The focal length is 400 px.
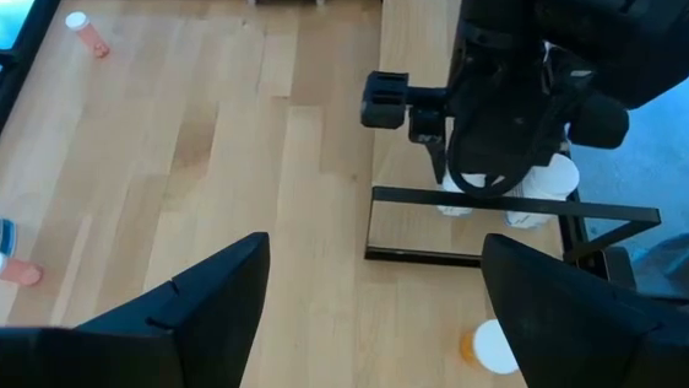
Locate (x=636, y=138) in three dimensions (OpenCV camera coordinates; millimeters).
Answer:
(1057, -202, 1431)

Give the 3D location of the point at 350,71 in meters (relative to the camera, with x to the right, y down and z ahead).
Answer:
(0.007, -0.170, 0.552)

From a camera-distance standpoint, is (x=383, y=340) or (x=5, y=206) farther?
(x=5, y=206)

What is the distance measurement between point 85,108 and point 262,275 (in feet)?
1.837

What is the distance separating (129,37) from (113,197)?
0.854ft

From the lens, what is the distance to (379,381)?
40.1 cm

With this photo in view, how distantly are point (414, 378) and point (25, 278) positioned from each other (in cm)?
43.1

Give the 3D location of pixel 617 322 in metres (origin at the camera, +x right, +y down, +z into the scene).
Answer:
(0.043, 0.020, 0.062)

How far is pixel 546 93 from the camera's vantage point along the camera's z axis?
23.3 cm

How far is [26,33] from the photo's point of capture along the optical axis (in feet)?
1.838

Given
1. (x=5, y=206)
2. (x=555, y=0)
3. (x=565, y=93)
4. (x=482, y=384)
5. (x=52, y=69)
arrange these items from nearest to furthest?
(x=555, y=0) < (x=565, y=93) < (x=482, y=384) < (x=5, y=206) < (x=52, y=69)

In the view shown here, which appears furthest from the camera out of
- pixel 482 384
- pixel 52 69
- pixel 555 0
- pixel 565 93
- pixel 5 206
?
pixel 52 69

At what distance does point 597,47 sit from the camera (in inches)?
7.26

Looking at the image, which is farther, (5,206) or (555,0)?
(5,206)

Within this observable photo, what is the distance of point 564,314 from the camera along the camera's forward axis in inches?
2.87

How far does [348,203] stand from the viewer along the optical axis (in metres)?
0.476

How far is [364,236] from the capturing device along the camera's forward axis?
45.9 cm

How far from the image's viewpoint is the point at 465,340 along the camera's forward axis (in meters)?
0.404

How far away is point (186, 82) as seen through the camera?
54.8 cm

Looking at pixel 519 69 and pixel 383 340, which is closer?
pixel 519 69

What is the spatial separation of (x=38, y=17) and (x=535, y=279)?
759 mm

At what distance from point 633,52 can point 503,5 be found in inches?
2.83

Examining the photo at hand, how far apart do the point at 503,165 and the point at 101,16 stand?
642 mm
